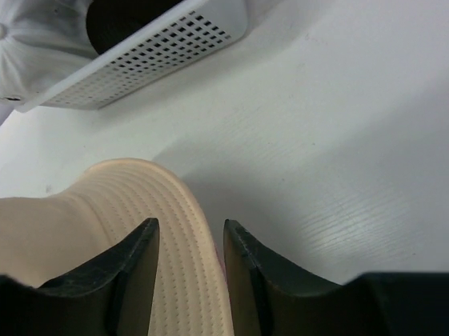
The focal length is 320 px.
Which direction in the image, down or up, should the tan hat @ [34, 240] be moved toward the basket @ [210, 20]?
up

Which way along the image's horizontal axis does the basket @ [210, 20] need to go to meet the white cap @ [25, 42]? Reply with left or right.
left

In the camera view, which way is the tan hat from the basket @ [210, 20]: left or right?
left

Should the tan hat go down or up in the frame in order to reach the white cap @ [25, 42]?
up

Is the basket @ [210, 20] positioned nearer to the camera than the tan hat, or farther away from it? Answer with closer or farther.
farther

